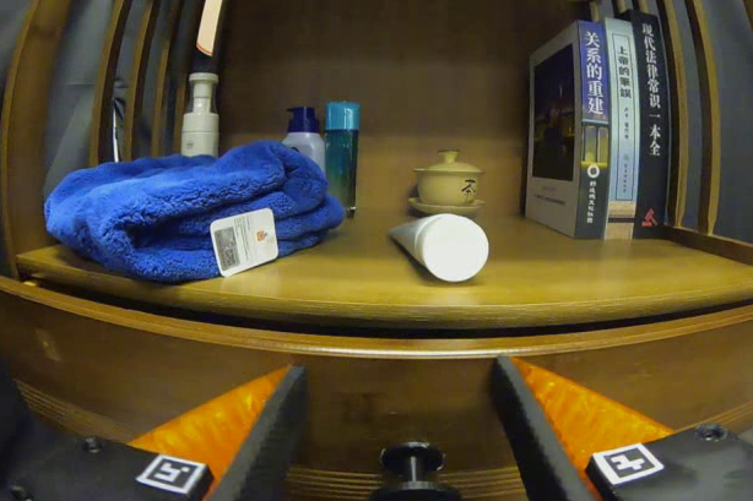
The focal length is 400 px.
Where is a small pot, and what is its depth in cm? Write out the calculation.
Pixel: (451, 179)
Endpoints: (417, 177), (481, 177)
Apparent size = 481 - 417 = 64 px
Actual size ≈ 7.3 cm
Depth = focal length · actual size / apparent size = 400 · 7.3 / 64 = 45.6 cm
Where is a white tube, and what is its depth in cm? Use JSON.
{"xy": [445, 240], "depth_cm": 22.4}
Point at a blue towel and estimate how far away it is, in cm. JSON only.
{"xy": [135, 210], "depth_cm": 15.5}
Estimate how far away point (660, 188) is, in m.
0.355
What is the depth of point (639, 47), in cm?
33.4
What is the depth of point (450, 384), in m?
0.143
